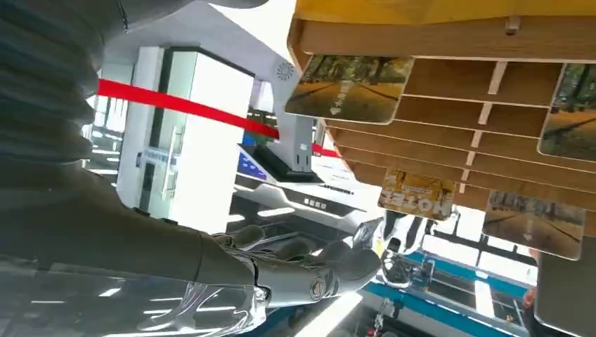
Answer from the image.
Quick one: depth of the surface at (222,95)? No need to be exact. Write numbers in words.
Three thousand six hundred sixty-six millimetres.
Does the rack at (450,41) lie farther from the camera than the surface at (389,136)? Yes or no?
No.
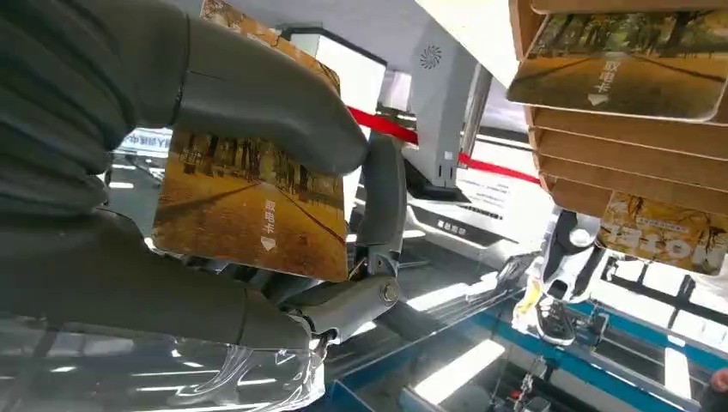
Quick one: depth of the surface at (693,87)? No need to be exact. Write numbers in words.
Ninety-nine millimetres.
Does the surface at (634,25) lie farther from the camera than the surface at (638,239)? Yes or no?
No.
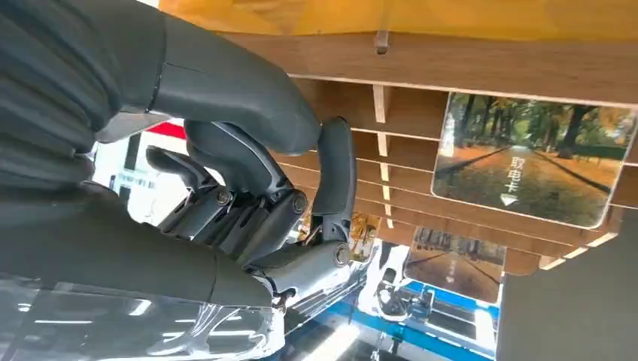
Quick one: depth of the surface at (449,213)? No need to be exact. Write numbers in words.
One hundred ninety-seven millimetres.
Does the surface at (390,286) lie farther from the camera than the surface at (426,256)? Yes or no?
Yes.
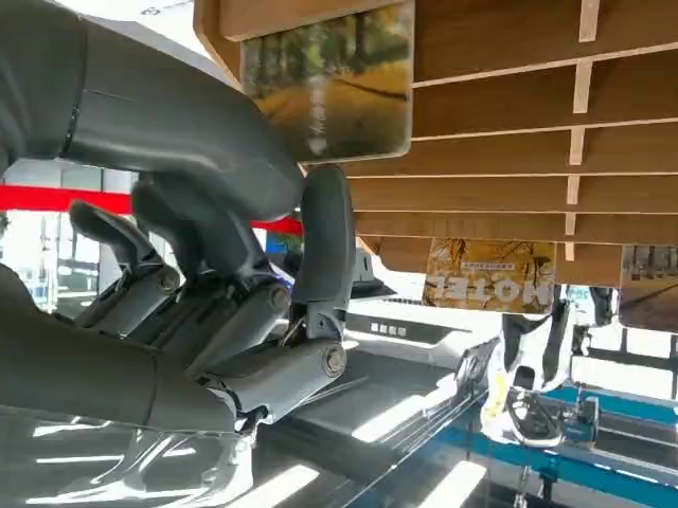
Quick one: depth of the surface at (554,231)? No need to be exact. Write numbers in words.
Two hundred seventeen millimetres.
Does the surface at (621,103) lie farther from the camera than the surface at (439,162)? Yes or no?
No.
